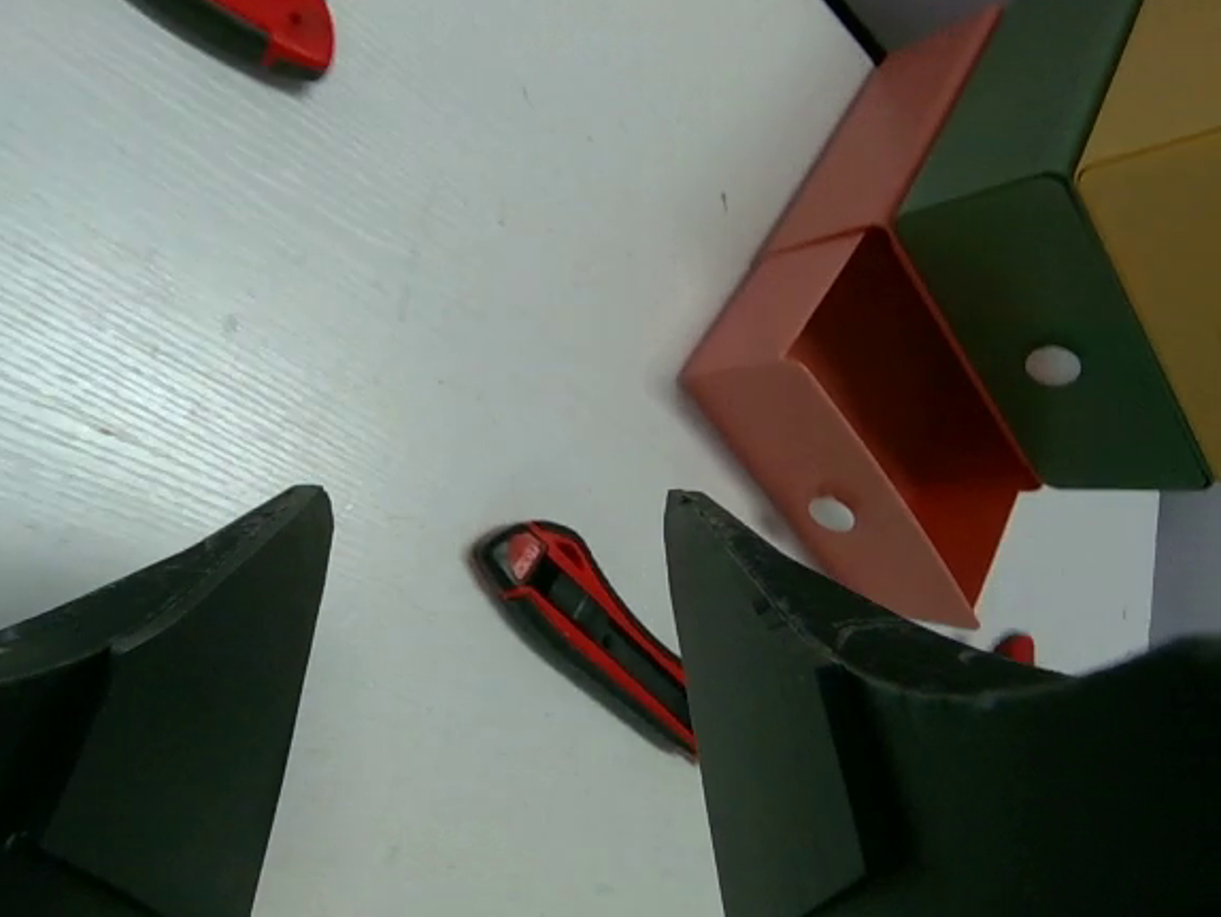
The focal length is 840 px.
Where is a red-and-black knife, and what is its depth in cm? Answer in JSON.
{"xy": [537, 564], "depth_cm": 31.6}
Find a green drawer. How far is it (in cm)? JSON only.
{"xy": [996, 230], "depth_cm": 34.3}
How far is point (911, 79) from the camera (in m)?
0.459
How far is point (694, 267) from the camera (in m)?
0.405
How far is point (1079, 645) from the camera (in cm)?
62.0
